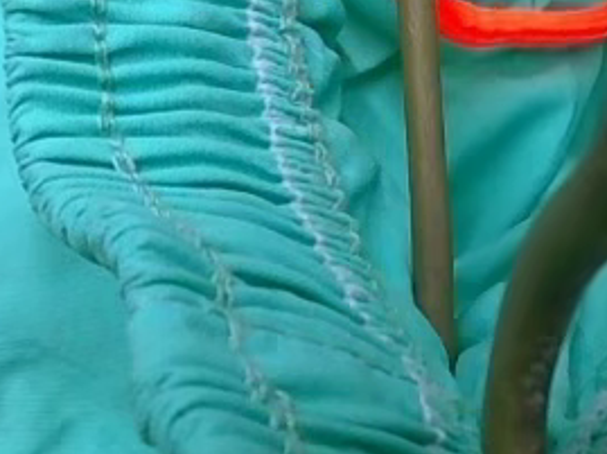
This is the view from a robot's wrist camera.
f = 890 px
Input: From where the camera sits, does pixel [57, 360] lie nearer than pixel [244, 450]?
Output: nope
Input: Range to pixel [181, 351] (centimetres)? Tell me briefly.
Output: In camera coordinates, pixel [181, 351] has a depth of 8.2 cm.
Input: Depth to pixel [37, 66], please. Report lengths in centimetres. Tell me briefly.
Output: From where the picture was taken, pixel [37, 66] is about 9.8 cm away.
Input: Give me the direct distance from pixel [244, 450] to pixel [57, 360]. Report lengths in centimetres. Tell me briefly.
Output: The real-world distance between pixel [244, 450] and pixel [57, 360] is approximately 4.3 cm.
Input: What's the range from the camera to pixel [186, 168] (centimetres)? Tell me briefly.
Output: Pixel [186, 168] lies at roughly 9.5 cm from the camera.
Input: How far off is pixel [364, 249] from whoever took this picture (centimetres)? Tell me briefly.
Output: Pixel [364, 249] sits 9.3 cm from the camera.
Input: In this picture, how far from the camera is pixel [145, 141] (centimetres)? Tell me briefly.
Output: The range from the camera to pixel [145, 141] is 9.6 cm.
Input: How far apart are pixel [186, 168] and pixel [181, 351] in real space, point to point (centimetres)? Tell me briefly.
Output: As the crow flies, pixel [186, 168] to pixel [181, 351] is 2.2 cm.
